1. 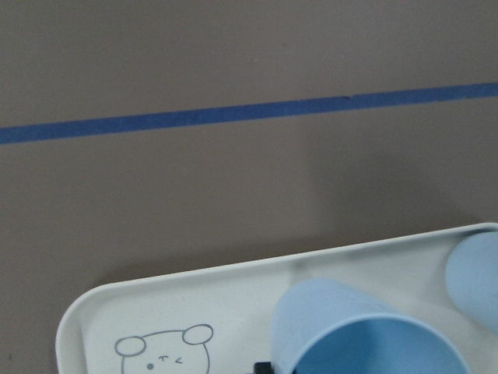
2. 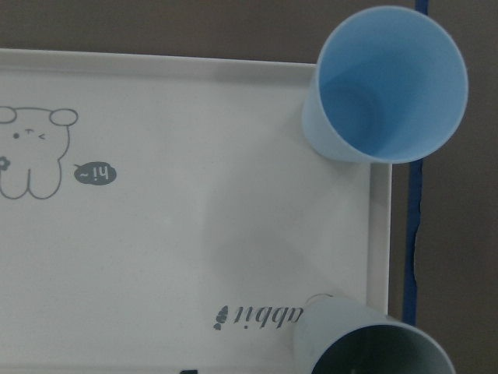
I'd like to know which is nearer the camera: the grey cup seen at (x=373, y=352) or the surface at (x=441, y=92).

The surface at (x=441, y=92).

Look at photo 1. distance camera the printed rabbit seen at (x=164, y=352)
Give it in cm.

~22.2 cm.

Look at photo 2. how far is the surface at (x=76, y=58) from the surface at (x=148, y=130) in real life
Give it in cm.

~7.0 cm.

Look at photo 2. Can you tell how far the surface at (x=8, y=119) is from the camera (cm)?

~24.9 cm.

